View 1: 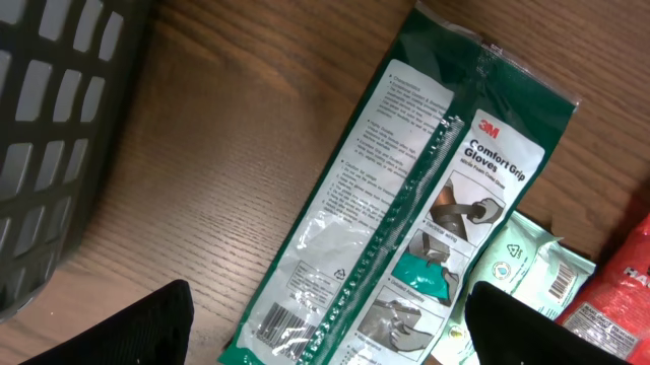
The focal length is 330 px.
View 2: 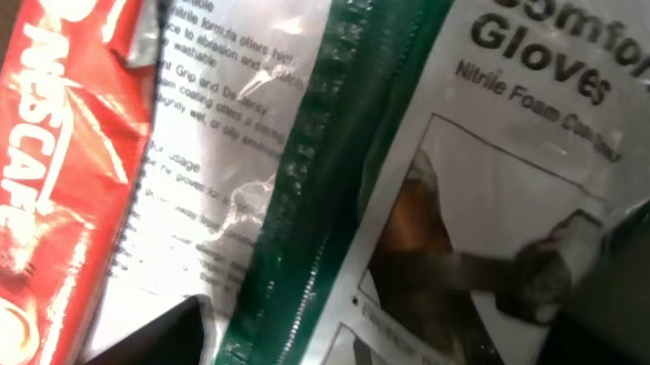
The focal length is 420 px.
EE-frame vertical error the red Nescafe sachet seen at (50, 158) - up: 3.6 cm
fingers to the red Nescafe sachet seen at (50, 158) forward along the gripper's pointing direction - 0.9 cm
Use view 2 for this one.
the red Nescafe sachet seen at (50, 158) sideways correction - left: 6.5 cm
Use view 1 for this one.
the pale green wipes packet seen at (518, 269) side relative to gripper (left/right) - right
